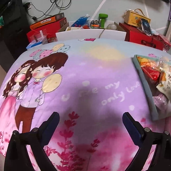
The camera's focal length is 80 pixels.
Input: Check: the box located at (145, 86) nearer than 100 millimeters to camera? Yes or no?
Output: no
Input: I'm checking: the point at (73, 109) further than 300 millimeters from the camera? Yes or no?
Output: no
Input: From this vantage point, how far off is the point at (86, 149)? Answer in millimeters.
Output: roughly 123 millimeters
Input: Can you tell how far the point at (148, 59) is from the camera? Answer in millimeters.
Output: roughly 210 millimeters
